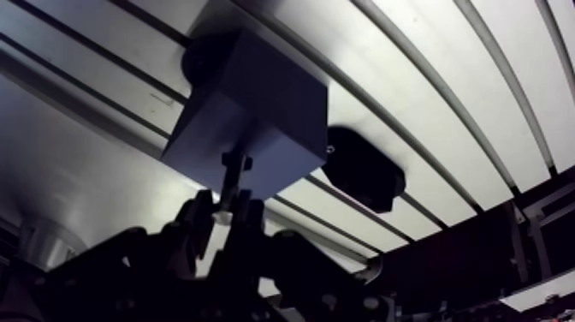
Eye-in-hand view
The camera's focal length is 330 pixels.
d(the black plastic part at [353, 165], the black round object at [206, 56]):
13.8 cm
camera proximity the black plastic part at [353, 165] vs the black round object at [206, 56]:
the black round object
